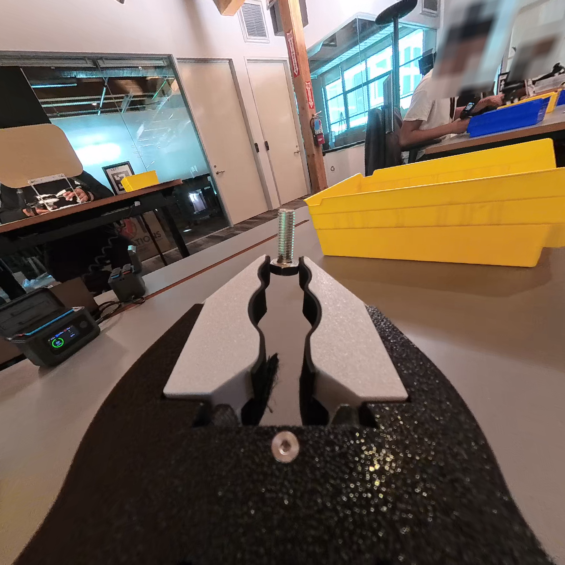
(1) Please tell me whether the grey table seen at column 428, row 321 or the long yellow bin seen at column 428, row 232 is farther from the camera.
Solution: The long yellow bin.
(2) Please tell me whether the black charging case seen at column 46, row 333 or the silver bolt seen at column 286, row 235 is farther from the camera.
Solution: The black charging case.
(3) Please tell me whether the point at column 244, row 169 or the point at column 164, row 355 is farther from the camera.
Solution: The point at column 244, row 169.
